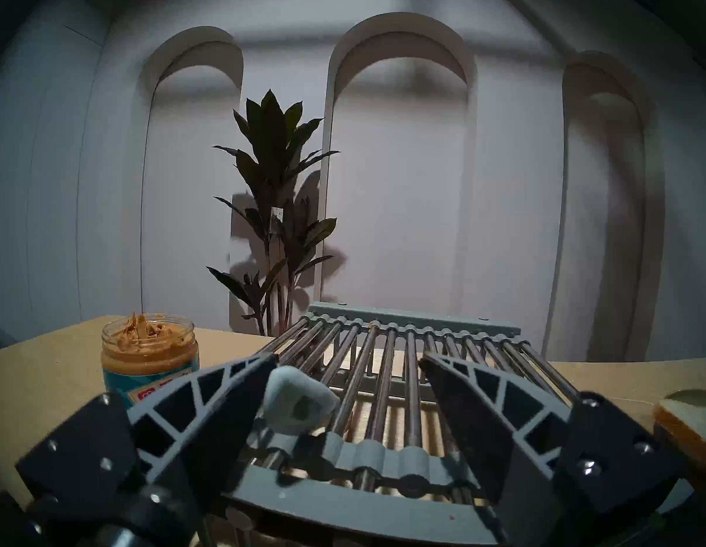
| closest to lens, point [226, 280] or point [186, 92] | point [226, 280] |
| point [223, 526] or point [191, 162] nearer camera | point [223, 526] |
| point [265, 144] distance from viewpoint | 121 cm |
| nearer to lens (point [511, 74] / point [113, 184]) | point [511, 74] |
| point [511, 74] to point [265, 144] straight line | 135 cm |
